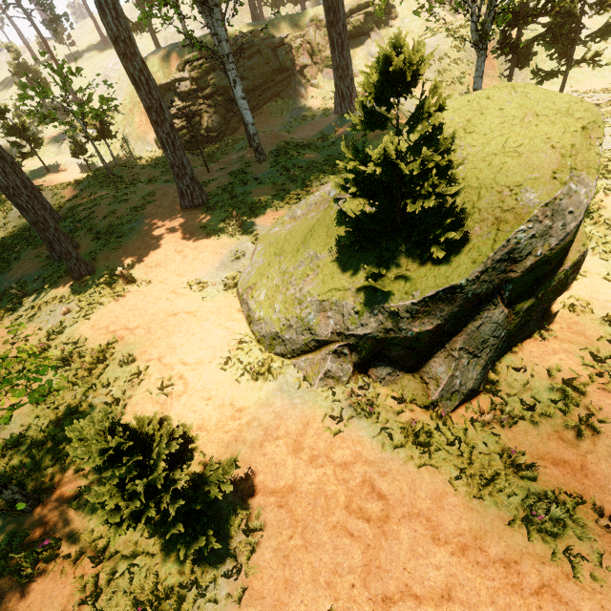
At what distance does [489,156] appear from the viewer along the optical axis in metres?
6.92

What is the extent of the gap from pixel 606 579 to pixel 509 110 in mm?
9445

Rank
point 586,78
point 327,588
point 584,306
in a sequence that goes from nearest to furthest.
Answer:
point 327,588 → point 584,306 → point 586,78

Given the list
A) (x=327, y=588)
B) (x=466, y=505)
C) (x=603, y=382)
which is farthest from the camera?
(x=603, y=382)

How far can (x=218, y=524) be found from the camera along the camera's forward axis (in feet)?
19.9

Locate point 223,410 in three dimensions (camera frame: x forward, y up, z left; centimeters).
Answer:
(809, -279, 216)

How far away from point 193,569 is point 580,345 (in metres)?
9.92

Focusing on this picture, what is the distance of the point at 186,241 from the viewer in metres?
14.5

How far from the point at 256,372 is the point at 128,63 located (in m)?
14.3

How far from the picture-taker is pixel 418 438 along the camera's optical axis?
668 cm

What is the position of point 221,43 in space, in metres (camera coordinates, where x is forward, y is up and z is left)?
(17.33, 14.86, 4.79)

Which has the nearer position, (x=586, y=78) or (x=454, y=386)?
(x=454, y=386)

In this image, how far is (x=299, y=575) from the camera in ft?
17.2

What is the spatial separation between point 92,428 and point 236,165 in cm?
2166

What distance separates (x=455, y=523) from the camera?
18.2 ft

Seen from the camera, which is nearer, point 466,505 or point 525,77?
point 466,505

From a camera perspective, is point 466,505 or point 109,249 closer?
point 466,505

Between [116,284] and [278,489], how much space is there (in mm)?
10845

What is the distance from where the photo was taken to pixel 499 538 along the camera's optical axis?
5.32 meters

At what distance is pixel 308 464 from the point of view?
657 cm

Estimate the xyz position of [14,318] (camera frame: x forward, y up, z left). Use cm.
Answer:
(1296, -55, 1233)

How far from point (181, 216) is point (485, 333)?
50.9ft

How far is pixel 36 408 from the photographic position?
875 centimetres
